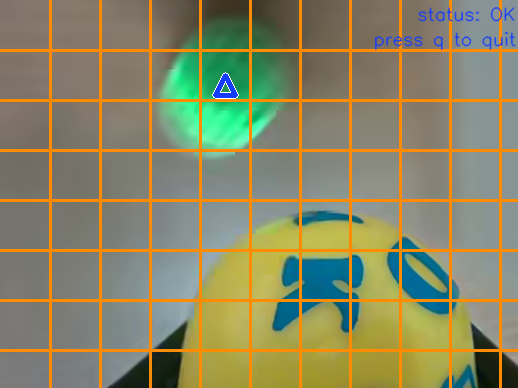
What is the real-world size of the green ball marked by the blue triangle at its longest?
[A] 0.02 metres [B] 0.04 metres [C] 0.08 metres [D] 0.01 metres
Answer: C
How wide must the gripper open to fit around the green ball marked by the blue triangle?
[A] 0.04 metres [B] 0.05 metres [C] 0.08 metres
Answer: B
